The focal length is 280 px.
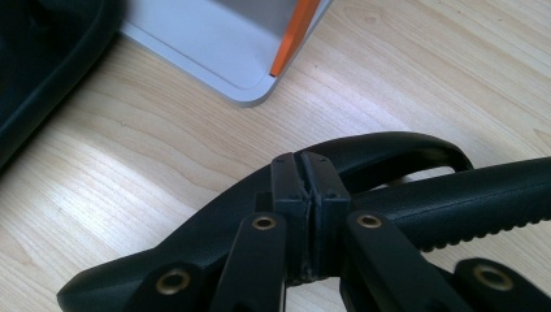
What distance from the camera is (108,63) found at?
0.221 m

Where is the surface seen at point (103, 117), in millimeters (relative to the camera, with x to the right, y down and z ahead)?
(-131, -29, 214)

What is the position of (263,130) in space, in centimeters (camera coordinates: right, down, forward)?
(-0.9, -1.9, 21.5)

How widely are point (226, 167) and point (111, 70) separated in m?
0.120

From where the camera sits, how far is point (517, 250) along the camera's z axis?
204 mm

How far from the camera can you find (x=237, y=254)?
60mm

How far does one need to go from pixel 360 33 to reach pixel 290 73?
0.225 feet

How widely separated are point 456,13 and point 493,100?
80 mm

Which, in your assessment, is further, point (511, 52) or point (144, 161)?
point (511, 52)

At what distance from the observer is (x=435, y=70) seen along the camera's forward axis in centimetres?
22.8

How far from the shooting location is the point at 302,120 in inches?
8.56

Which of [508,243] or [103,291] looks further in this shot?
[508,243]

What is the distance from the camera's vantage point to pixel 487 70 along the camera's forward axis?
0.750 feet

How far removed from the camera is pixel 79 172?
0.677 ft

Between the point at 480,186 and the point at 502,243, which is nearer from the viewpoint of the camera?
the point at 480,186

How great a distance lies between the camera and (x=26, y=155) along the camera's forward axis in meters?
0.207

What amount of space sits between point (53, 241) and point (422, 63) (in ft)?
1.014
